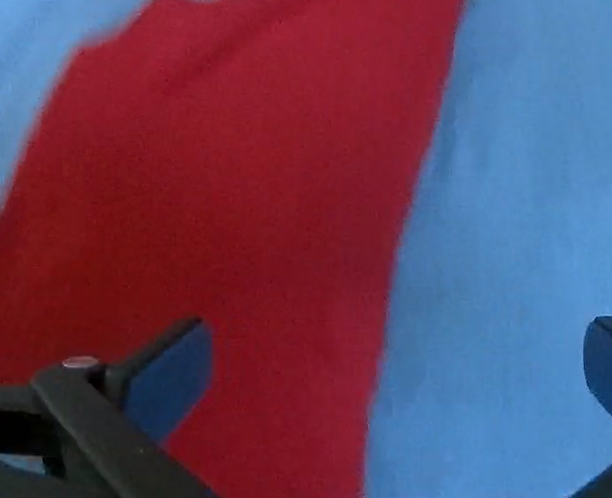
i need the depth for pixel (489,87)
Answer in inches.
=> 10.8
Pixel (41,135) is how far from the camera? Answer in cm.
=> 35.9
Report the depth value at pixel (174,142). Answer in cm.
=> 31.5
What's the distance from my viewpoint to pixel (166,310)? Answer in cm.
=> 27.0
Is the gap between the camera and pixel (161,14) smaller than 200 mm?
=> No.
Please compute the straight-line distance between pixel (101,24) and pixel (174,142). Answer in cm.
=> 15.1
